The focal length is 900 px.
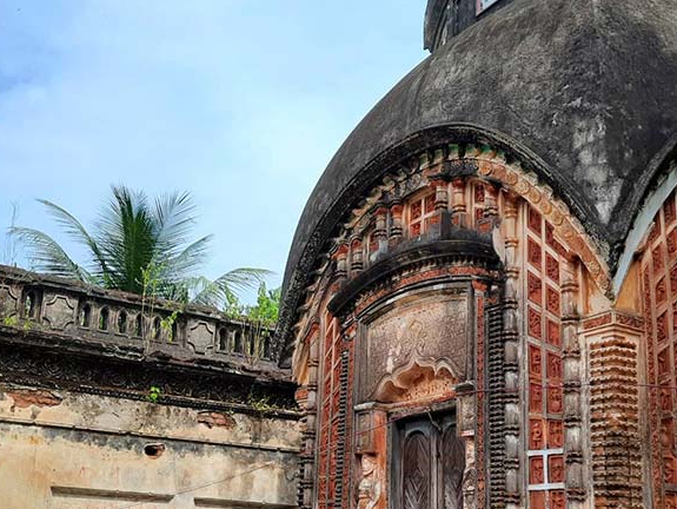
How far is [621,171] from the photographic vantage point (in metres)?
5.96

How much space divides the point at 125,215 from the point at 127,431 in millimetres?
7885

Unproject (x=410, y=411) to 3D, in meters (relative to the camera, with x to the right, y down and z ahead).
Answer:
(0.58, 1.27, 7.21)

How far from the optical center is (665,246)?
6.14 m

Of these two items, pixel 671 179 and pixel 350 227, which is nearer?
pixel 671 179

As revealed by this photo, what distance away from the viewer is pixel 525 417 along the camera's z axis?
237 inches

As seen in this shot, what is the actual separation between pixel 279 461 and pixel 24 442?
2.79 metres

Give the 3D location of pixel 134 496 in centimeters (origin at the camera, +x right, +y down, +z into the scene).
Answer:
(-199, 236, 864)

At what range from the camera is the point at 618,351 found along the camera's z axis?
18.9 ft

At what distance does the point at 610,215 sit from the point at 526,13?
234 centimetres

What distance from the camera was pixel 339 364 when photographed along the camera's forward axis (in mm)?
8049

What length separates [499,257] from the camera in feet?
21.5

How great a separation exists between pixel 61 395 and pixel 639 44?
584cm

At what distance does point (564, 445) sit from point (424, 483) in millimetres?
1593

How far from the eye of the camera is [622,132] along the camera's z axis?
6105 millimetres

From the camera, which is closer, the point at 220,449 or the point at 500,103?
the point at 500,103

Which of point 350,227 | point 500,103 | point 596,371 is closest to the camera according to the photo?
point 596,371

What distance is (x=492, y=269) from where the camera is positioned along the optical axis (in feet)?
21.6

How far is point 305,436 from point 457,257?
8.34 ft

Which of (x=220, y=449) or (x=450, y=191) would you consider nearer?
(x=450, y=191)

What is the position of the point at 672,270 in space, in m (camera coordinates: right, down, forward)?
(2.26, 0.11, 6.10)

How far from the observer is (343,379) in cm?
791

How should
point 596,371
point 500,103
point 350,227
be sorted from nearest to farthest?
1. point 596,371
2. point 500,103
3. point 350,227
